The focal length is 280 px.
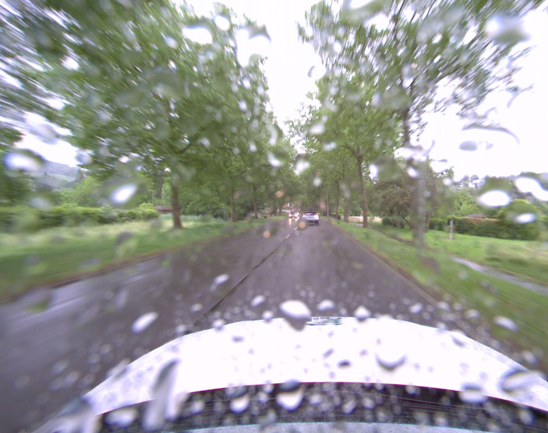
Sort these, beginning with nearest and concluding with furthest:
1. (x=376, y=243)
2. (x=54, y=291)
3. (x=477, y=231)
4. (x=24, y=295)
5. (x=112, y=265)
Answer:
1. (x=24, y=295)
2. (x=54, y=291)
3. (x=112, y=265)
4. (x=376, y=243)
5. (x=477, y=231)

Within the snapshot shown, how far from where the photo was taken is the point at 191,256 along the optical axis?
34.1 ft

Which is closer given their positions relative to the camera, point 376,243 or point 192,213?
point 376,243

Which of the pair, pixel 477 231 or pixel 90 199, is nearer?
pixel 477 231

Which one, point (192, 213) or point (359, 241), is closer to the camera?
point (359, 241)

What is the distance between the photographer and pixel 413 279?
5.81 metres

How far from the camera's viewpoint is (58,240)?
22.0 metres

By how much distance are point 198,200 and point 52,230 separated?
1326 inches

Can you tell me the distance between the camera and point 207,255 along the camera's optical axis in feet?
34.0

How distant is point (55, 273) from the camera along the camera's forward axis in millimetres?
7231

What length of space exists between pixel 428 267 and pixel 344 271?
2.08 metres

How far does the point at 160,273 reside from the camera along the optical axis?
758 centimetres

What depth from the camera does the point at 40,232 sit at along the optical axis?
26388mm

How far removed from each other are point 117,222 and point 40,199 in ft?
28.1

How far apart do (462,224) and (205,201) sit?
1794 inches

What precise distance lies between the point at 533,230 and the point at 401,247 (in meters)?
25.2

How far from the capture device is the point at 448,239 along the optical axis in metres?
26.3

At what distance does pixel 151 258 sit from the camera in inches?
397

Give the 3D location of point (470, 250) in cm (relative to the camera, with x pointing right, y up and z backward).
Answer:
(1432, -246, -1882)

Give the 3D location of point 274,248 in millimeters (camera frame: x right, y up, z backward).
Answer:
(104, -1291, -11859)

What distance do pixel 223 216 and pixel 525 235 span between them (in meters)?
50.4

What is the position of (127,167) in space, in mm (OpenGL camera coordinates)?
(-11126, 3782, -23963)

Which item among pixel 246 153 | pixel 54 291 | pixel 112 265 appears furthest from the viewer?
pixel 246 153
